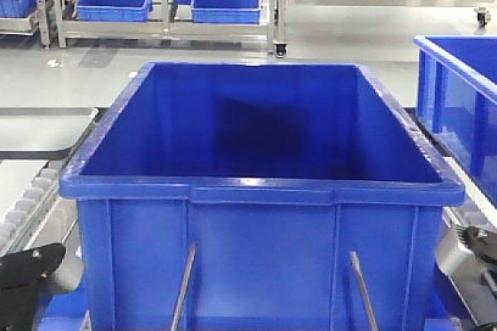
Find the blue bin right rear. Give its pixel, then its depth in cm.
(472, 101), 92.8 cm
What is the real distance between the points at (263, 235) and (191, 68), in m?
0.47
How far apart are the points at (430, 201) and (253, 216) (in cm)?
15.4
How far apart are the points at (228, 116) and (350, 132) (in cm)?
19.9
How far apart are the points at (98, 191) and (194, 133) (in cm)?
47.5
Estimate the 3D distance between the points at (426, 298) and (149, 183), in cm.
28.2
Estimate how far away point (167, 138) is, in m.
0.99
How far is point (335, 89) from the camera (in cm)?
95.7
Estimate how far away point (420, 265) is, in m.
0.55
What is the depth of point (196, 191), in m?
0.51
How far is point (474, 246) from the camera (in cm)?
33.9
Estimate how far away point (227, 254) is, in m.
0.55
